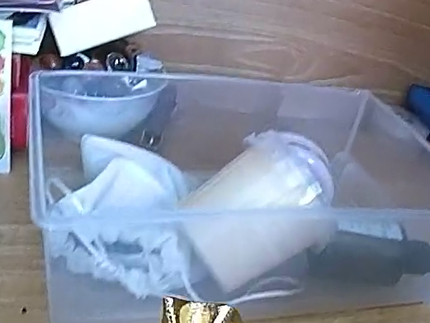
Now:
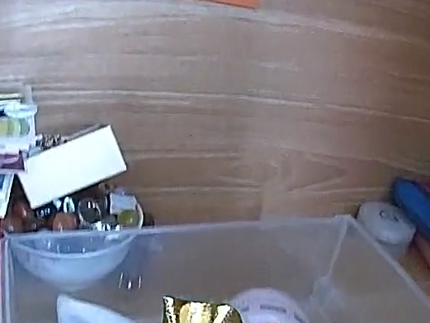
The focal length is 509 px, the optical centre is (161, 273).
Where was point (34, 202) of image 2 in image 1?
[64, 52]
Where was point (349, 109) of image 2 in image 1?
[368, 9]
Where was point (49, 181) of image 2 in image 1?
[80, 32]
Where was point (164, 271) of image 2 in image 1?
[186, 132]
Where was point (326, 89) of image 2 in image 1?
out of view
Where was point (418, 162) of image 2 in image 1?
out of view
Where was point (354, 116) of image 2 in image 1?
[373, 17]
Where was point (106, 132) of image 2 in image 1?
out of view
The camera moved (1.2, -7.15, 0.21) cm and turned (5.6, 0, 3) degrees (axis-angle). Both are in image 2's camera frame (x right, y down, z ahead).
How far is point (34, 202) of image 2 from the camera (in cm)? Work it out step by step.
Match in image 1: (64, 52)
Lens distortion: too large to triangulate
Depth ~ 34.2 cm
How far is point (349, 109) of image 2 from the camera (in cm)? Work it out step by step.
Match in image 1: (368, 9)
Lens distortion: too large to triangulate
Depth ~ 44.3 cm
